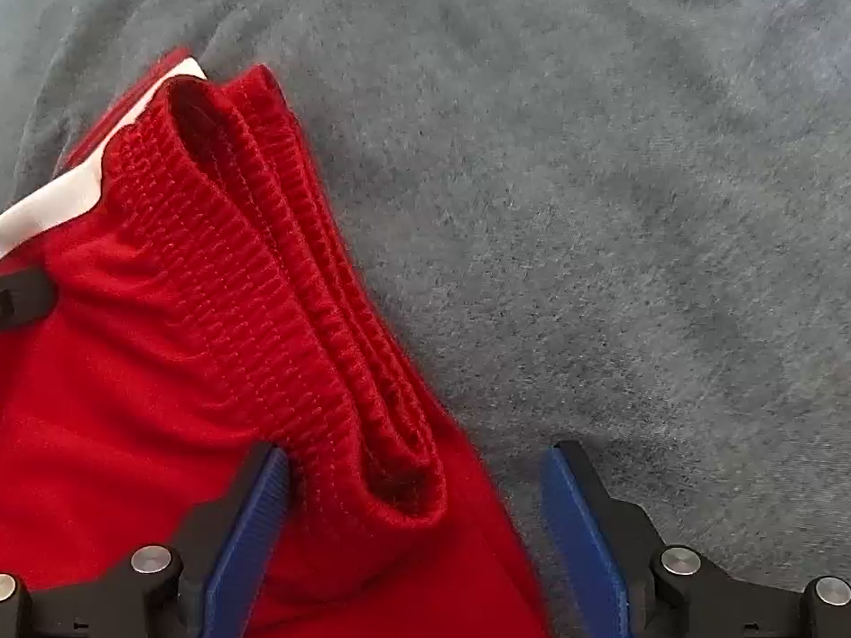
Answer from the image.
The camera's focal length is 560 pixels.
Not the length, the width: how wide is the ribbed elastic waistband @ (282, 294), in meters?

About 0.040 m.

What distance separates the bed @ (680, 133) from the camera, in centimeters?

About 12.4 cm from the camera.

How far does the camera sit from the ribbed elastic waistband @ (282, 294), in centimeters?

It's about 11.5 cm away.

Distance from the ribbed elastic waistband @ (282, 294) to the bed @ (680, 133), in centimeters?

It's about 10.3 cm.

